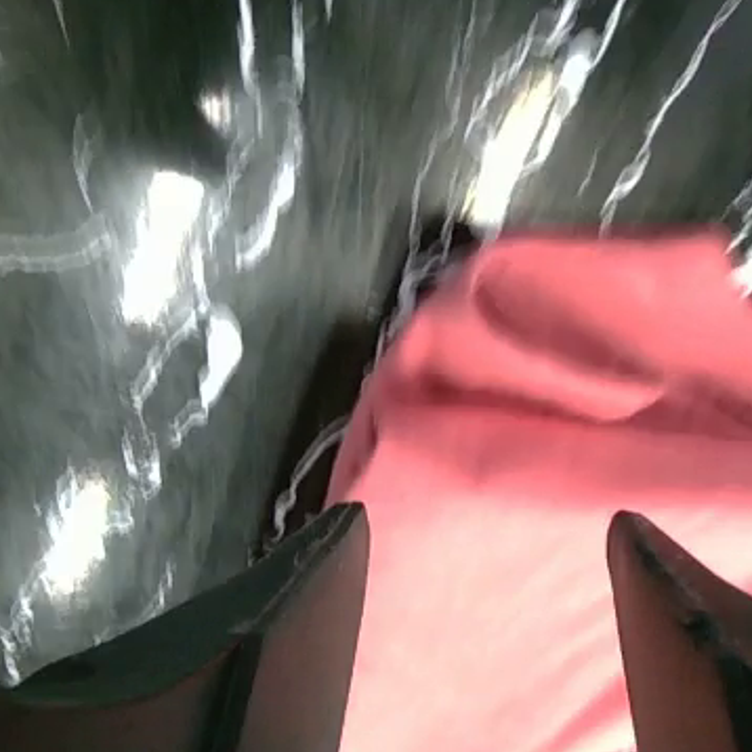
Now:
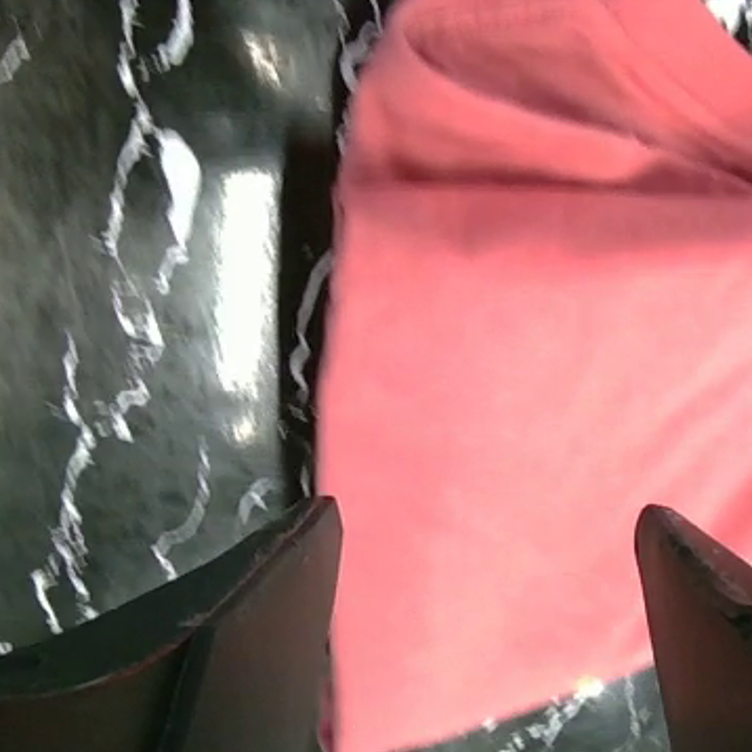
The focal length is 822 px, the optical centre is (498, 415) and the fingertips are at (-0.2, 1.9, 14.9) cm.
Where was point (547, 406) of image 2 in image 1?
[501, 586]
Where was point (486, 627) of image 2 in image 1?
[393, 750]
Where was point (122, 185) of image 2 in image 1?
[165, 358]
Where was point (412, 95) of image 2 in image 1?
[461, 325]
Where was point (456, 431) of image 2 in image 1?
[416, 601]
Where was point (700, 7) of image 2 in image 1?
[729, 276]
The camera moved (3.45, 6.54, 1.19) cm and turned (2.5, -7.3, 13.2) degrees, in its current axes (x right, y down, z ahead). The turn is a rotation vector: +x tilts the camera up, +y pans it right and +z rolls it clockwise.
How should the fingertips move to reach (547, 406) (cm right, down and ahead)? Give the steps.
In image 1: (501, 586)
Lens distortion: small
Without the rotation = (501, 586) rotated by (-2.5, 7.3, -13.2) degrees = (650, 608)
Disparity in y = 608 - 406 = 202 px
Pixels from centre = 608 - 415 = 193 px
Depth = (focal length * move down - pixels from centre * move ahead) / disparity = (822 * 6.54 - 193 * 1.19) / 202 = (5375.88 - 229.67) / 202 = 5146.21 / 202 = 25.5 cm
Right of the camera = (x - centre x) * depth / focal length = (547 - 498) * 25.5 / 822 = 1.5 cm
Down from the camera = (y - centre y) * depth / focal length = (406 - 415) * 25.5 / 822 = -0.3 cm
From the fingertips = (right, down, depth) - fingertips = (1.5, -0.3, 25.5) - (-0.2, 1.9, 14.9) = (1.7, -2.2, 10.6) cm
If I closed now, would that point be between the fingertips? no
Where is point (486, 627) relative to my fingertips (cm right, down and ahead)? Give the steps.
In image 1: (393, 750)
Lens distortion: small
Without the rotation = (393, 750) rotated by (-2.5, 7.3, -13.2) degrees = (581, 795)
Disparity in y = 795 - 627 = 168 px
Pixels from centre = 795 - 415 = 380 px
Depth = (focal length * move down - pixels from centre * move ahead) / disparity = (822 * 6.54 - 380 * 1.19) / 168 = (5375.88 - 452.2) / 168 = 4923.68 / 168 = 29.3 cm
Right of the camera = (x - centre x) * depth / focal length = (486 - 498) * 29.3 / 822 = -0.4 cm
Down from the camera = (y - centre y) * depth / focal length = (627 - 415) * 29.3 / 822 = 7.6 cm
From the fingertips = (right, down, depth) - fingertips = (-0.4, 7.6, 29.3) - (-0.2, 1.9, 14.9) = (-0.2, 5.7, 14.4) cm
If I closed now, would that point be between the fingertips? no
